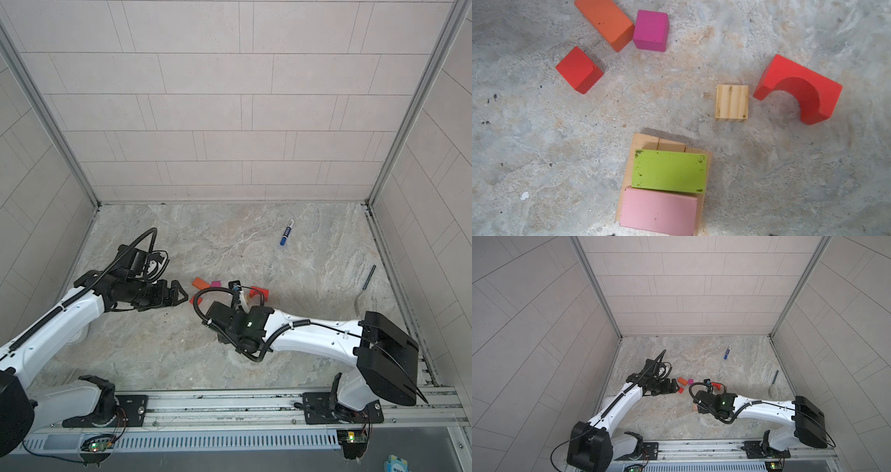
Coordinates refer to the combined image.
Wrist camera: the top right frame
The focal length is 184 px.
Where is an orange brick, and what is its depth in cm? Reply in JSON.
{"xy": [605, 16], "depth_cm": 18.2}
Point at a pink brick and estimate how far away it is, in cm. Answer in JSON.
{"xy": [658, 211], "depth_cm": 14.8}
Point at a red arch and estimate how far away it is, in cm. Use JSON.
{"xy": [799, 89], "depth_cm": 16.8}
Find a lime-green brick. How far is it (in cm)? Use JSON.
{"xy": [668, 170], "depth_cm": 15.1}
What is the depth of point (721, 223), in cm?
17.4
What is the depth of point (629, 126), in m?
0.186
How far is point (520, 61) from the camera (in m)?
0.198
